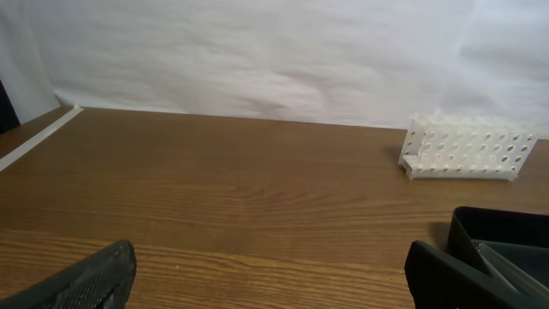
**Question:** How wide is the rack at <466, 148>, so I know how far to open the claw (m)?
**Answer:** 0.100m

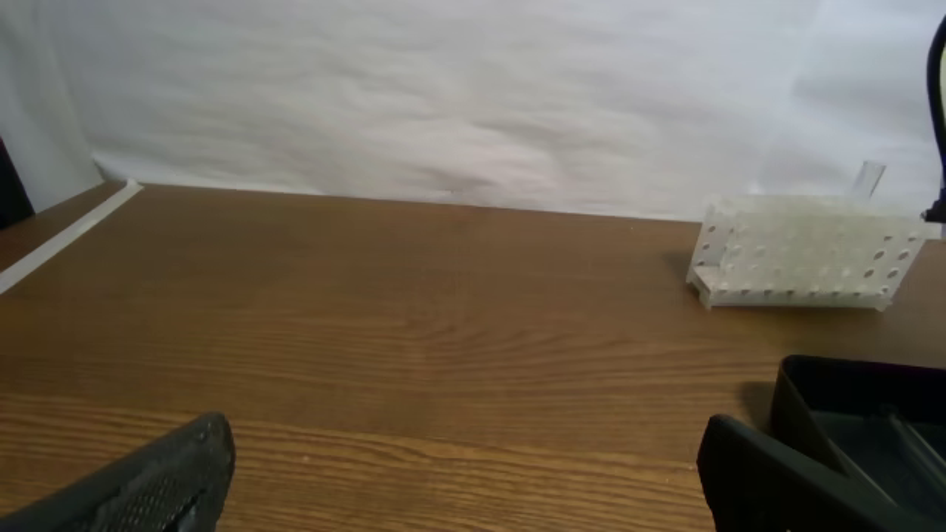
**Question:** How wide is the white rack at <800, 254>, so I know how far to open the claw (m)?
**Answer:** 0.100m

